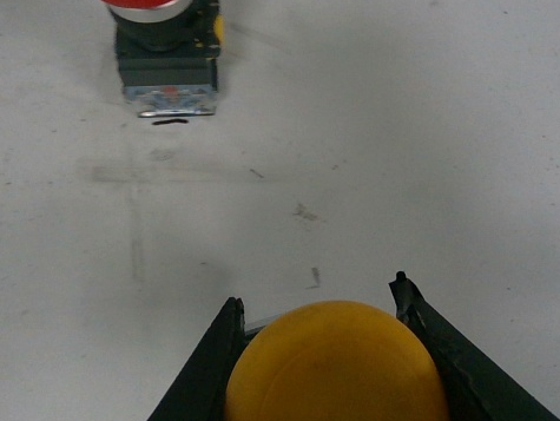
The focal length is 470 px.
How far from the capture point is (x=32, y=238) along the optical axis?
174 millimetres

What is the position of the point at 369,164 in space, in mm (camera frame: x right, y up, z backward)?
(37, 19, -194)

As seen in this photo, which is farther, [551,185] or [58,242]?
[551,185]

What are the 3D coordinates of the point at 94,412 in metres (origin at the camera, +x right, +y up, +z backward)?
(-0.063, -0.069, -0.159)

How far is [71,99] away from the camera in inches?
7.59

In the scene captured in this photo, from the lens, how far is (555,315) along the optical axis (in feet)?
0.595

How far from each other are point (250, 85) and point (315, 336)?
0.147 m

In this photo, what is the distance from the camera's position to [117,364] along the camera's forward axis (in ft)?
0.537

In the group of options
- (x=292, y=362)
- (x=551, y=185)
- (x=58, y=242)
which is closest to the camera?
(x=292, y=362)

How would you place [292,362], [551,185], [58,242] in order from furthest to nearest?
[551,185] → [58,242] → [292,362]

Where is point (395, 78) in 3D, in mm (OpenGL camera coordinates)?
(51, 58, -207)

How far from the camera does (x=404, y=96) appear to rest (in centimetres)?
20.5

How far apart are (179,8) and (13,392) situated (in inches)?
5.48

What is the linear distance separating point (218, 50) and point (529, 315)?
151 mm

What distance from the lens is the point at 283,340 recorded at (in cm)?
7.5

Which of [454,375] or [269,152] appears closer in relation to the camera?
[454,375]

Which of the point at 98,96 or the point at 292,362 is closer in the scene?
the point at 292,362

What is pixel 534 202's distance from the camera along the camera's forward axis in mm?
195

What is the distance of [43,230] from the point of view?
0.577 ft

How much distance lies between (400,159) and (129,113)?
4.51 inches

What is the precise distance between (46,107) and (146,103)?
4.6cm

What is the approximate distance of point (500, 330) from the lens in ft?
0.584
